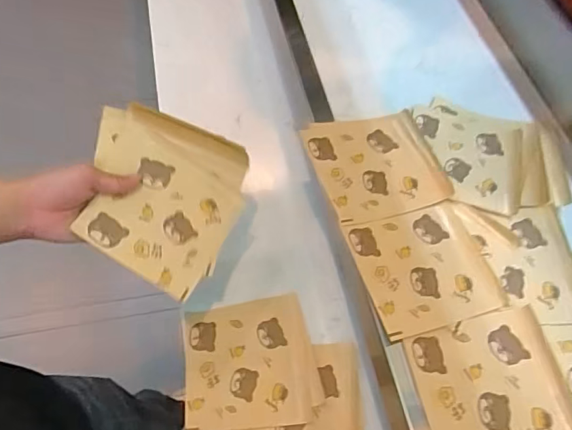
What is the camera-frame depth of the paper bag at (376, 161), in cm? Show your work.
Edge pixels: (321, 184), (429, 148)
Physical size parallel to the image plane ≈ 13.8 cm
Apparent size = √((429 - 321)² + (184 - 148)²) = 114 px
Focal length ≈ 490 px
Distance = focal length · physical size / apparent size = 490 · 13.8 / 114 = 59.3 cm
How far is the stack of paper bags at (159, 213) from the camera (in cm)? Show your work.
Edge pixels: (188, 122), (128, 269)
Physical size parallel to the image plane ≈ 17.6 cm
Apparent size = √((188 - 128)² + (269 - 122)²) = 159 px
Distance = focal length · physical size / apparent size = 490 · 17.6 / 159 = 54.2 cm
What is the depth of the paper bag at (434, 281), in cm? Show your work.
Edge pixels: (364, 284), (478, 248)
Physical size parallel to the image plane ≈ 12.8 cm
Apparent size = √((478 - 364)² + (284 - 248)²) = 120 px
Distance = focal length · physical size / apparent size = 490 · 12.8 / 120 = 52.3 cm
